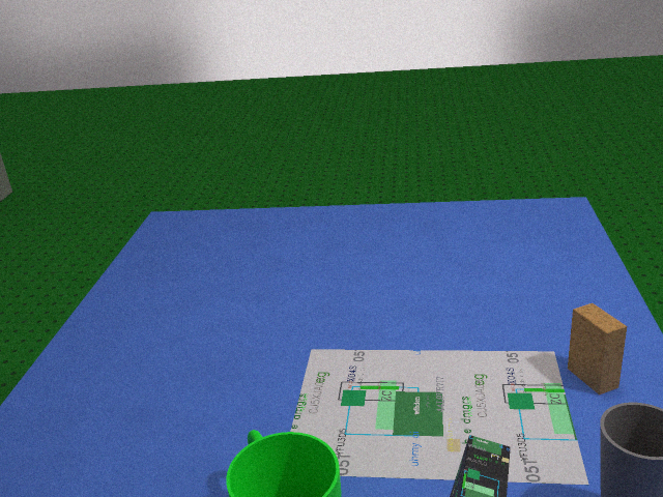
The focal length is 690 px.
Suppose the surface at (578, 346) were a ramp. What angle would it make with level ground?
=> 90°
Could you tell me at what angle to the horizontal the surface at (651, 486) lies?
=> 84°
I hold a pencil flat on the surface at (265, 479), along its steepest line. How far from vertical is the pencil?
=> 3°
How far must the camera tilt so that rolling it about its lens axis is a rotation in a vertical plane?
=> 27°
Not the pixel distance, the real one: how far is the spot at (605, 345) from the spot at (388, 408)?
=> 0.24 m
